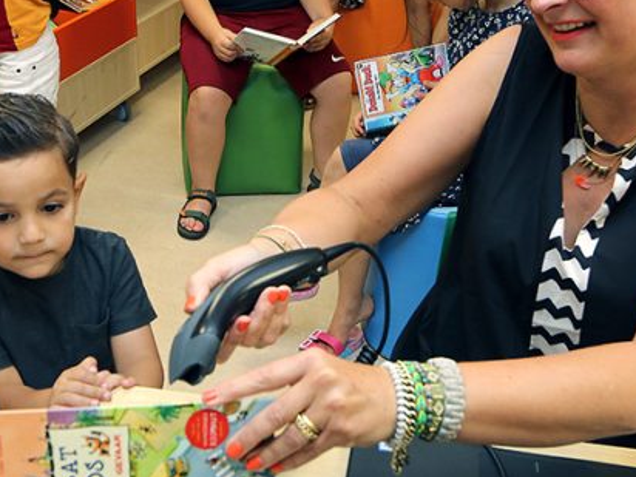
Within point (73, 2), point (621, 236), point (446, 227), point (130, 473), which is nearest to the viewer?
point (130, 473)

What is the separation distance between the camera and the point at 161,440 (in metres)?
0.82

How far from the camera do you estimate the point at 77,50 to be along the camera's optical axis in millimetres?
3495

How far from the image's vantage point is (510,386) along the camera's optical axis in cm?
93

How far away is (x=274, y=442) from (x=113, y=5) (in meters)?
3.16

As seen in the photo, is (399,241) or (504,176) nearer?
(504,176)

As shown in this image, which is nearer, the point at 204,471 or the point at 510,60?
the point at 204,471

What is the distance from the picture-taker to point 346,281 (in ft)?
8.37

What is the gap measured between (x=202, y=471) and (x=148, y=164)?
2.93 metres

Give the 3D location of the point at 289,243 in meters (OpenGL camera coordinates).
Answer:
(-0.04, -0.01, -1.20)

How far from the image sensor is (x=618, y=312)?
1249 mm

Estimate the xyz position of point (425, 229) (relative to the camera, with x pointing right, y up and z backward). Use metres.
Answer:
(0.23, 0.02, -2.04)

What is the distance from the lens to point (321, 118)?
11.4ft

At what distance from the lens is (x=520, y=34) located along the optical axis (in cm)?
137

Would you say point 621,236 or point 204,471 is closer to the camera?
point 204,471

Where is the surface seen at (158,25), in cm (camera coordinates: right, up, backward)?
(-75, 100, -428)

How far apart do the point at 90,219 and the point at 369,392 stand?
2.52m

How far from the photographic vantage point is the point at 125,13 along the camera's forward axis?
3.79 m

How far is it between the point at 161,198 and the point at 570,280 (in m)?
2.34

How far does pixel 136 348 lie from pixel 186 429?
2.24 feet

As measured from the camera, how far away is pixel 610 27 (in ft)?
3.82

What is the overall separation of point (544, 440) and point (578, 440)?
0.05 m

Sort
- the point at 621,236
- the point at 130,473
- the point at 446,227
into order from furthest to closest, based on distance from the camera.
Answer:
the point at 446,227, the point at 621,236, the point at 130,473
